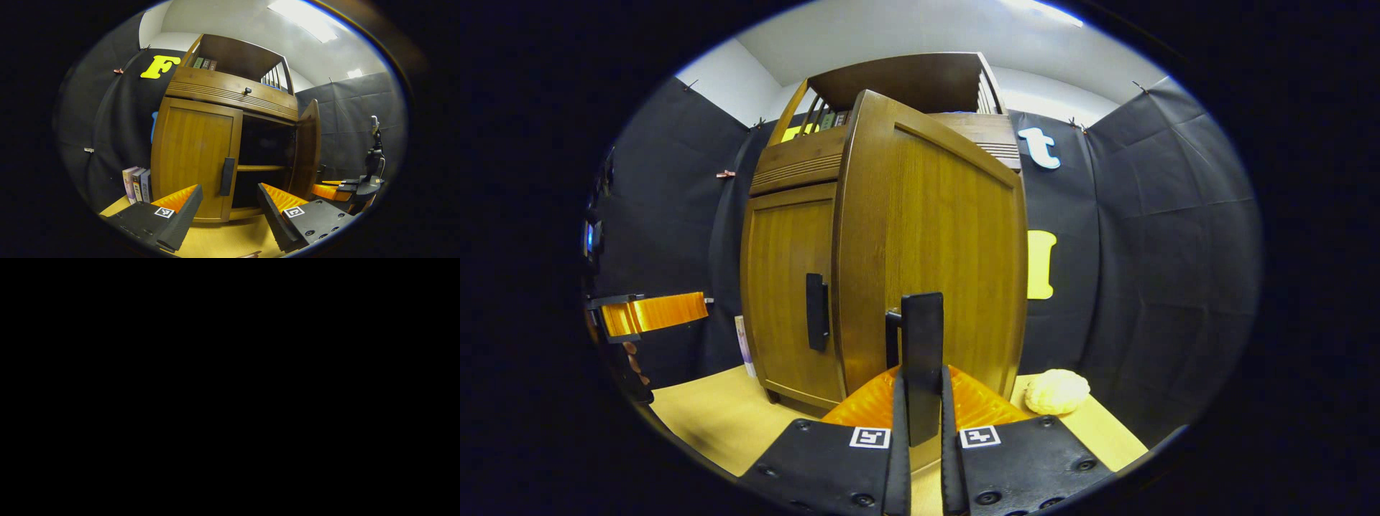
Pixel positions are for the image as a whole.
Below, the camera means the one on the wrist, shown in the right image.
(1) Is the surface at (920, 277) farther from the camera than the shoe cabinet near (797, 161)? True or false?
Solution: False
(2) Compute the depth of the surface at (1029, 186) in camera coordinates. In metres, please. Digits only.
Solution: 0.875
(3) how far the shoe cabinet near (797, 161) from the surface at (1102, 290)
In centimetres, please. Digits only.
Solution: 122.4
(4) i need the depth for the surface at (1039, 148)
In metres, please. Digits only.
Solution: 0.868
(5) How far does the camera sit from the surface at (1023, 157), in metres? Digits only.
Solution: 0.883
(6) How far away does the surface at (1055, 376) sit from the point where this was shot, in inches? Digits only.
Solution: 18.1
